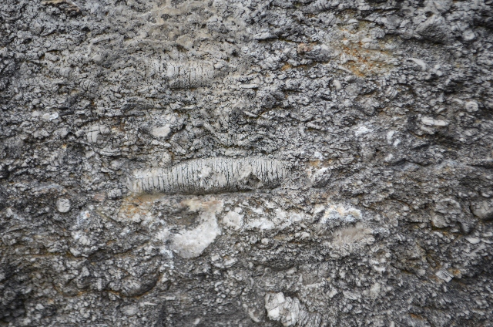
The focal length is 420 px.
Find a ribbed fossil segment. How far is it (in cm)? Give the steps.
Pixel: (211, 176)
Opposite edges: (131, 183), (286, 171)
Apparent span = √((286 - 131)² + (183 - 171)²) = 155 px
Actual span ≈ 7.5 cm
Depth = focal length · actual span / apparent span = 420 · 7.5 / 155 = 20.3 cm
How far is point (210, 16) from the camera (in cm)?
20.2
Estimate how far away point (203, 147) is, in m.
0.206
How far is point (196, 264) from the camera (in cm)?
20.0
